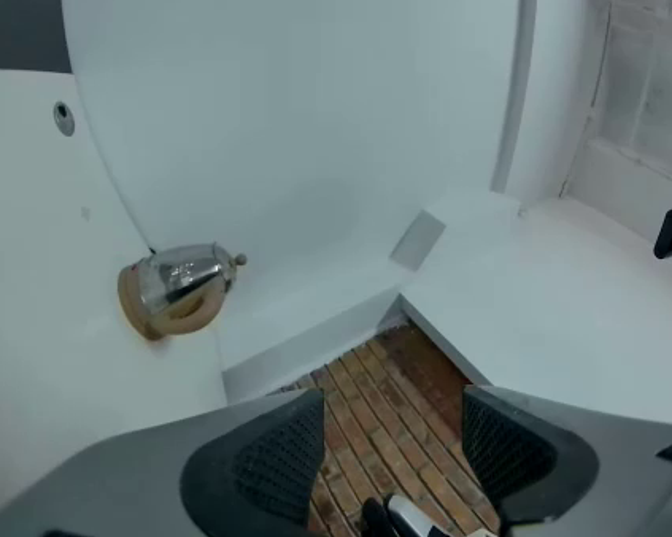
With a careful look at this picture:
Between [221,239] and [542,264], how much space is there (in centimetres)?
122.8

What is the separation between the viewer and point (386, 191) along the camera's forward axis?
763 mm

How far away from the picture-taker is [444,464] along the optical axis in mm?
516

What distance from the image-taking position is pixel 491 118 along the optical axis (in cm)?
74.6

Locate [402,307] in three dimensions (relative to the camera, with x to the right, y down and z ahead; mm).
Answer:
(250, 150, 876)

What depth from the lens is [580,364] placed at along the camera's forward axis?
0.475 m

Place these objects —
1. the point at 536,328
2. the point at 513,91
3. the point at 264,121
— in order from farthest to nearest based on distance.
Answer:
the point at 513,91 > the point at 536,328 > the point at 264,121

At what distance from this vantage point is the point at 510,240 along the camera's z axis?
0.971 meters

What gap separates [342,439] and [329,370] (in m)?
0.239

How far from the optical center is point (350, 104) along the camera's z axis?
55.9 cm

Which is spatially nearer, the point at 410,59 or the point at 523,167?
the point at 410,59

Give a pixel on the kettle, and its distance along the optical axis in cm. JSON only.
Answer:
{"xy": [178, 291], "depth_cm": 41.2}

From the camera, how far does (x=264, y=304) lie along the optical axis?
80.4 centimetres

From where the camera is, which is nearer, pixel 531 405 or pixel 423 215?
pixel 531 405

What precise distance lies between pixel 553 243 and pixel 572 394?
822 mm

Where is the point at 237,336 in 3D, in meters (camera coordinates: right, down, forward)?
(-0.318, 0.211, 0.752)

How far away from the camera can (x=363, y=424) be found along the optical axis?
0.658m

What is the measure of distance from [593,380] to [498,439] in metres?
0.854
